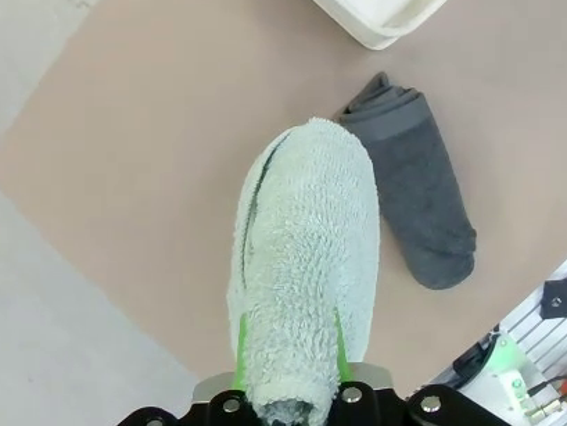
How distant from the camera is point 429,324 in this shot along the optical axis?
577 millimetres

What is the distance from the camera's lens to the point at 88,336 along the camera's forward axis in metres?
1.66

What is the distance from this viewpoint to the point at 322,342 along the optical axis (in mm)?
124

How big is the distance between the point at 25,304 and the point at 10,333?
7.08 inches

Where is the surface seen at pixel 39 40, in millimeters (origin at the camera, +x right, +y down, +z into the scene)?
(-749, -535, 1369)

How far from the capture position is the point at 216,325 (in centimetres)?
60.4

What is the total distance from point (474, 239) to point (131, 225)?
1.265 feet

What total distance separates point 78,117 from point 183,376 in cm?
133.3

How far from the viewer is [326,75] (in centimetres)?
50.6

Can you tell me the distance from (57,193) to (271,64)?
0.30 meters

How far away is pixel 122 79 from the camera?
52.4 cm

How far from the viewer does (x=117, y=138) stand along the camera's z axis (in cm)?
54.5

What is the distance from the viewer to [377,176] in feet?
1.51

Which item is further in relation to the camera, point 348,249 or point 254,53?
point 254,53

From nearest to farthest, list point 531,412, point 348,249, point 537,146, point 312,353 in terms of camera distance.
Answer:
point 312,353 < point 348,249 < point 537,146 < point 531,412

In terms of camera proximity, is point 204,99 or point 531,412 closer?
point 204,99

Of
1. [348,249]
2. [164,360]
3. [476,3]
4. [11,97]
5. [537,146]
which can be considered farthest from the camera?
[164,360]

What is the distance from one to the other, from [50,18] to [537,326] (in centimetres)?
149.2

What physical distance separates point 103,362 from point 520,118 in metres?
1.63

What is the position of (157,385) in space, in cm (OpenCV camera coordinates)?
(-44.5, 62.2, 169.9)

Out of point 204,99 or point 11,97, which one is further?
point 11,97

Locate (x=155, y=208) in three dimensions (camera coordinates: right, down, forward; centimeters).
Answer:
(-14.6, -0.5, 56.6)

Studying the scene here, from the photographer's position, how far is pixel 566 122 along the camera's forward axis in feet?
1.62
